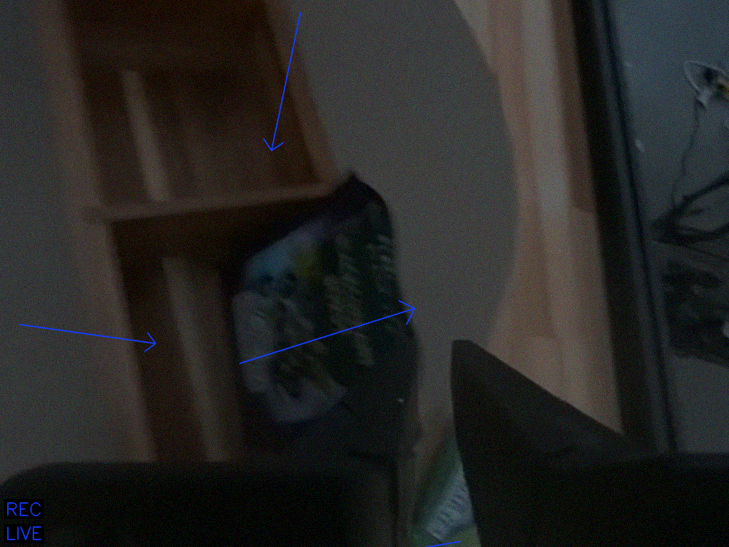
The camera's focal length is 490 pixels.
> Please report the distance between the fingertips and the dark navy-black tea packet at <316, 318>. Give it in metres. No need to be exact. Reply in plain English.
The distance from the fingertips to the dark navy-black tea packet at <316, 318> is 0.05 metres.
